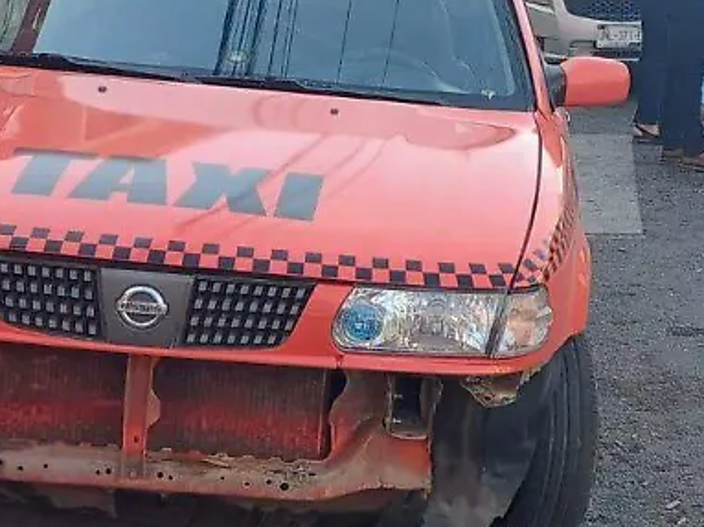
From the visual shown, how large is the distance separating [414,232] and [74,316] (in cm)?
74

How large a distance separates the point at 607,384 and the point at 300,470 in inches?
92.6

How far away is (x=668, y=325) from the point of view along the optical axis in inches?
286

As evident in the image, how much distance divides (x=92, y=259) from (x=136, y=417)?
38 centimetres

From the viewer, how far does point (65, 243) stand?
161 inches

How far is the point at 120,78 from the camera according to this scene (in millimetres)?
5252

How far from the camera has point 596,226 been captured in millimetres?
9216

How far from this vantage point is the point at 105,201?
4.23 metres

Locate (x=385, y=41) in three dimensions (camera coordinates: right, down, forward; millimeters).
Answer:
(93, -616, 5487)

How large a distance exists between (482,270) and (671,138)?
6.82 meters

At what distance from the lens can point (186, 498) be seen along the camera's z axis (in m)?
4.55

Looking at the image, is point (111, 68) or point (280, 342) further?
point (111, 68)

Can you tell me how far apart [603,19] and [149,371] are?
959cm

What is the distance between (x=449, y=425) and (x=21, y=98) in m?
1.46

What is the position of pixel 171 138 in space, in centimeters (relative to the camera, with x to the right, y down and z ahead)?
(-42, -29, 469)

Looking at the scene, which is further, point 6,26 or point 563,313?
point 6,26

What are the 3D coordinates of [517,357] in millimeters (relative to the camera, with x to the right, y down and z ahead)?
(353, 200, 4202)

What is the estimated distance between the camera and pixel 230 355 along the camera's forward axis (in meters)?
4.10

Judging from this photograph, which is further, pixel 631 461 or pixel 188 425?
pixel 631 461

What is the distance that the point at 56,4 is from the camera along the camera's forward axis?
566 centimetres

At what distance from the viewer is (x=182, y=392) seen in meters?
4.27
